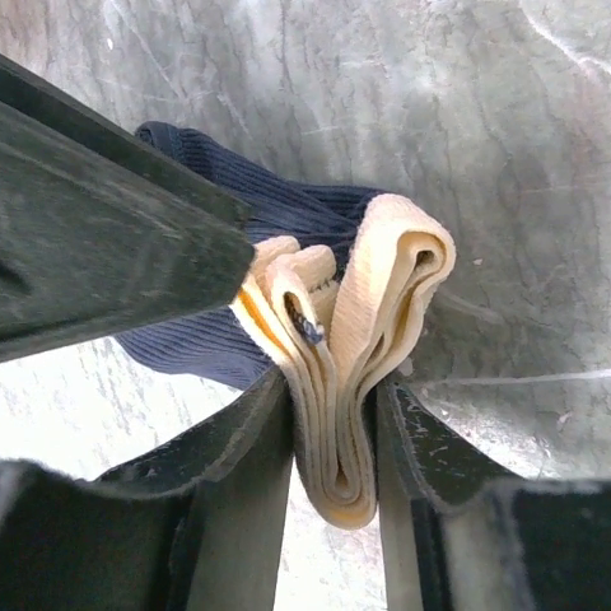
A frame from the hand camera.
Query: Is the navy cloth @ 200,344 on the left or right of the gripper as seen in the photo?
Result: Left
Query: Ignoring left-right and up-down, how far ahead of the fingers along the tool axis is the navy cloth @ 200,344, in m?
Result: 0.029 m
